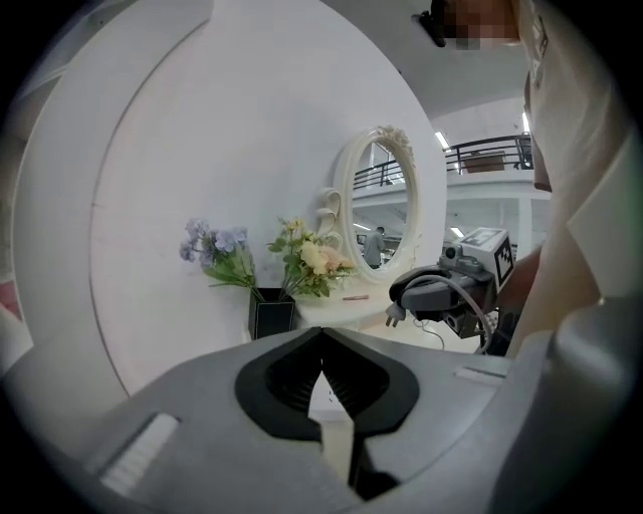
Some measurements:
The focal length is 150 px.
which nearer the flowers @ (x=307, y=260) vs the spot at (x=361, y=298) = the flowers @ (x=307, y=260)
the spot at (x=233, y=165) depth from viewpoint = 33.5 cm
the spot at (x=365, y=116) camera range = 52.4 cm
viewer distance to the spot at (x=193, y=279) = 32.7 cm
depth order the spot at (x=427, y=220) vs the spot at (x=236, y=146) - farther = the spot at (x=427, y=220)
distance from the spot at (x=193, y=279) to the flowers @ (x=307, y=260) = 31.3 cm
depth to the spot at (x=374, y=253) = 65.3 cm
